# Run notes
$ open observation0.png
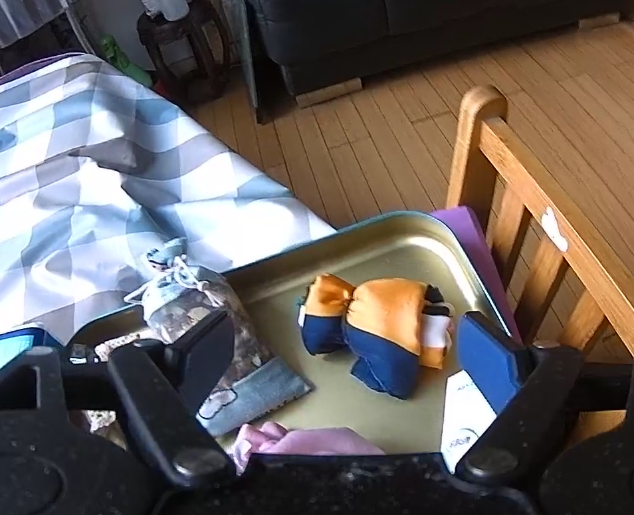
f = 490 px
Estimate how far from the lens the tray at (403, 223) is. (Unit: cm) 33.5
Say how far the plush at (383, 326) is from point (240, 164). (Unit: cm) 28.0
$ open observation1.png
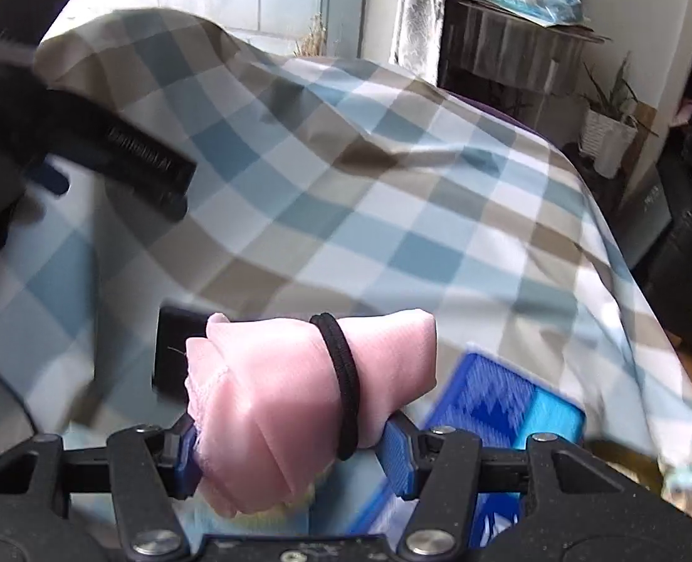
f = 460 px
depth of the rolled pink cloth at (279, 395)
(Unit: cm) 10.6
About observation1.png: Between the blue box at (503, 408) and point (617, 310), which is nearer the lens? blue box at (503, 408)
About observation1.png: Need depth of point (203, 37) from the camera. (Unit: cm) 49.3
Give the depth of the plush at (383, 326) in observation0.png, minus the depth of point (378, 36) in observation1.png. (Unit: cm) -98.8
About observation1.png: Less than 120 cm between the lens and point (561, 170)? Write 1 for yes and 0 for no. 1
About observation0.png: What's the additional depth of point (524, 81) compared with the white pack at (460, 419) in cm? 76.4
